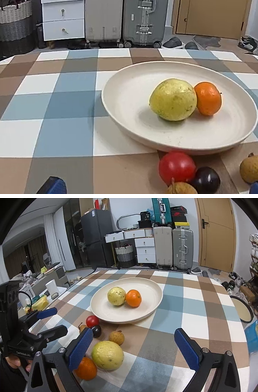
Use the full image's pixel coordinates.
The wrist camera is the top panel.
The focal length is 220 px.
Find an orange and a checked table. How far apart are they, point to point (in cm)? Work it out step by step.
Orange: at (208, 98), depth ≈ 25.6 cm
Checked table: at (20, 119), depth ≈ 23.7 cm
Offset across the image ≈ 23.3 cm
Depth offset = 25.6 - 23.7 = 1.9 cm
Total distance = √(offset across the image² + depth offset²) = √(23.3² + 1.9²) = 23.4 cm
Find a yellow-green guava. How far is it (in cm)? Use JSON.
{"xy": [171, 99], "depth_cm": 23.2}
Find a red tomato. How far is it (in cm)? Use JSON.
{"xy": [177, 167], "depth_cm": 17.7}
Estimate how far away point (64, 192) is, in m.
0.10
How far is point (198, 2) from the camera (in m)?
2.57
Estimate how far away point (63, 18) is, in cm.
180.1
